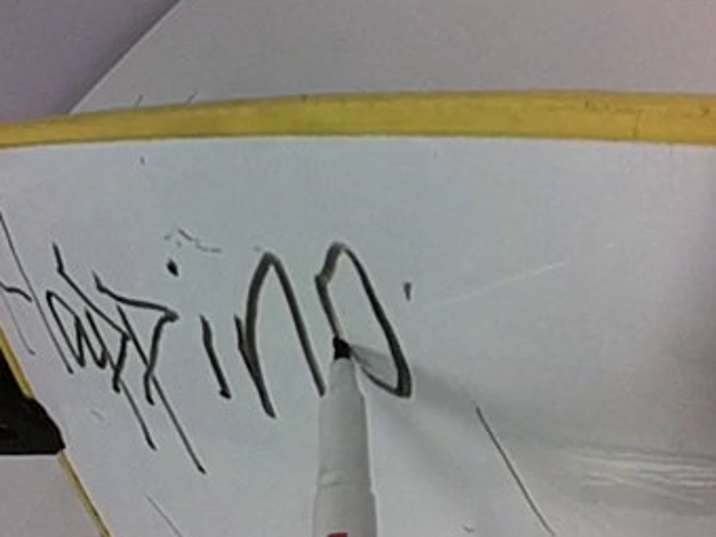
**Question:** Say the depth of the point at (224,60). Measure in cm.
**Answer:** The depth is 57.5 centimeters.

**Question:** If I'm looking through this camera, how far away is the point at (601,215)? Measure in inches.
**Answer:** Estimated at 3.9 inches.

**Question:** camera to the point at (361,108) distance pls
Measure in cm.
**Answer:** Looks like 11.1 centimeters.

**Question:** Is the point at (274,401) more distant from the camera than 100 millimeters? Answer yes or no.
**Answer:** Yes

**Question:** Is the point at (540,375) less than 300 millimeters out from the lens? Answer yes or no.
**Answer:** Yes

